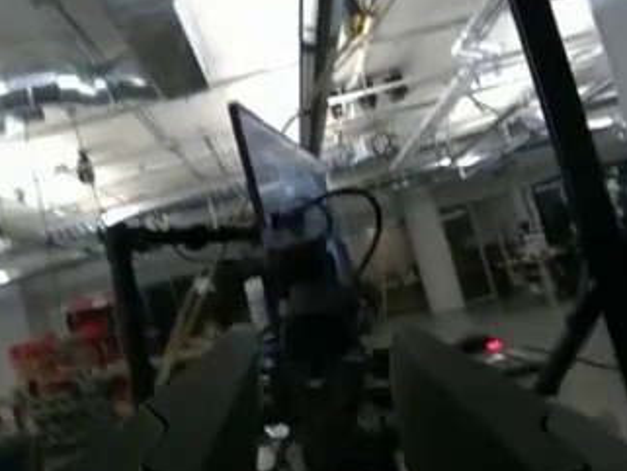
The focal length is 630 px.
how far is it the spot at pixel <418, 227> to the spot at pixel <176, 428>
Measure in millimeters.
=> 4955 mm
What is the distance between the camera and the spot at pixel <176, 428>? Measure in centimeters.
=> 6.8 cm
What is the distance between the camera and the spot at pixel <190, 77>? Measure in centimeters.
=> 389.9 cm
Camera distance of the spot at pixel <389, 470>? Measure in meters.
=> 0.731 m
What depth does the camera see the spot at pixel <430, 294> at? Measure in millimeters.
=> 4841 mm
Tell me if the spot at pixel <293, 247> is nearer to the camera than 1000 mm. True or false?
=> true
